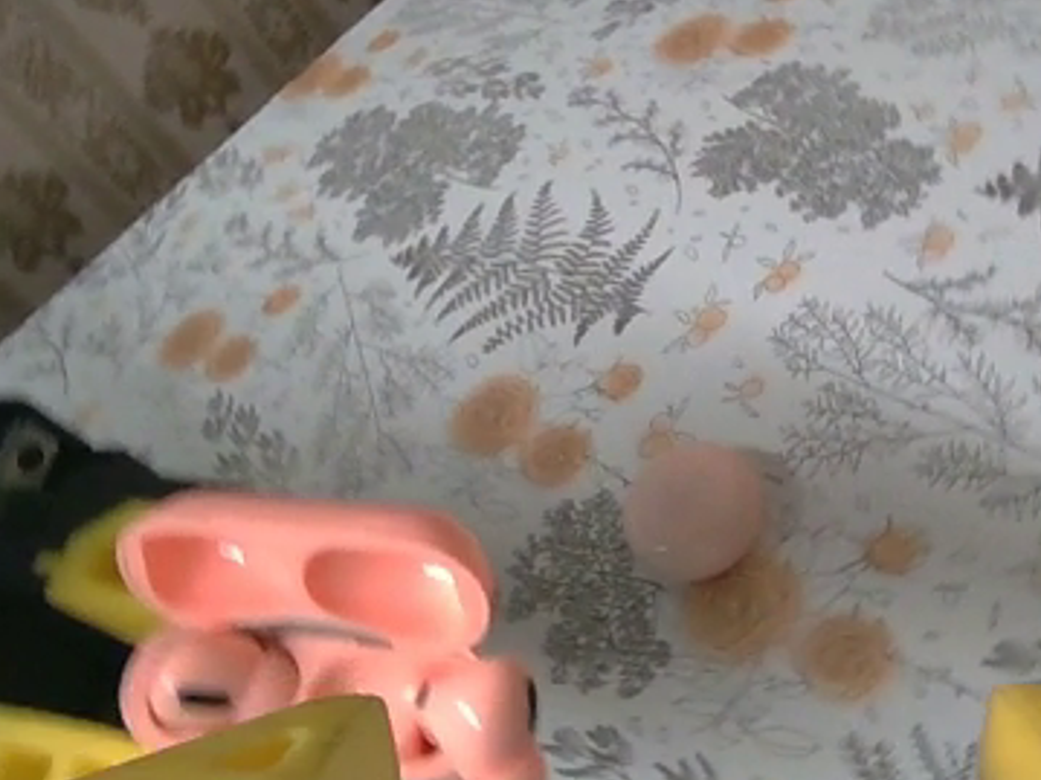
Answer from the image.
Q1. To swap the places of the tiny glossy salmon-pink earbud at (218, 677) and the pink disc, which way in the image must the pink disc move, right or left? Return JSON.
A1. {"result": "left"}

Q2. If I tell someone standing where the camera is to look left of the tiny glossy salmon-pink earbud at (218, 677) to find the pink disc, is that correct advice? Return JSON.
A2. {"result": "no"}

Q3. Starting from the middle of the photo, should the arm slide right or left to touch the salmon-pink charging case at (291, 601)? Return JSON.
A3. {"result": "left"}

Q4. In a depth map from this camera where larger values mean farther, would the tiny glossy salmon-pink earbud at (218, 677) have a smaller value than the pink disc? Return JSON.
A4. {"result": "yes"}

